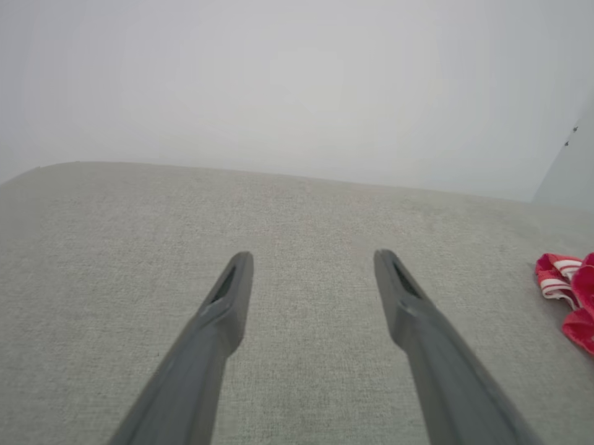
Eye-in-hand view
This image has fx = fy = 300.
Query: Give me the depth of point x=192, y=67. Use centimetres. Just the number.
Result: 54.9
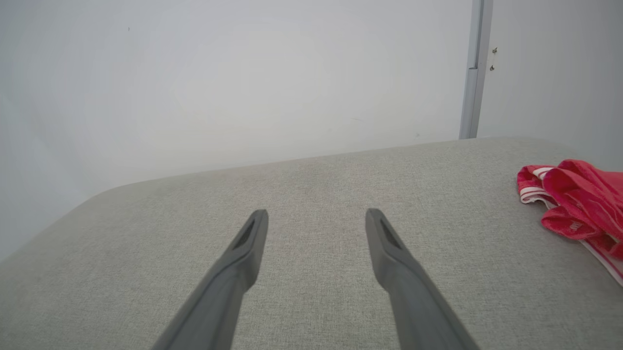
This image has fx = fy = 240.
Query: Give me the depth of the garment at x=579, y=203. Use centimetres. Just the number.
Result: 21.4
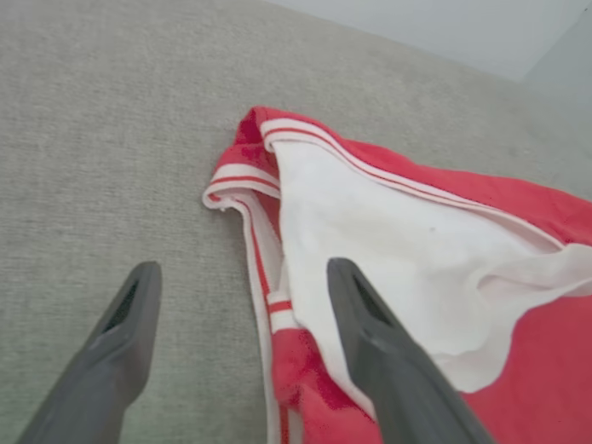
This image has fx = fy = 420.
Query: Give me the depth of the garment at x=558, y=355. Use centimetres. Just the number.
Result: 21.6
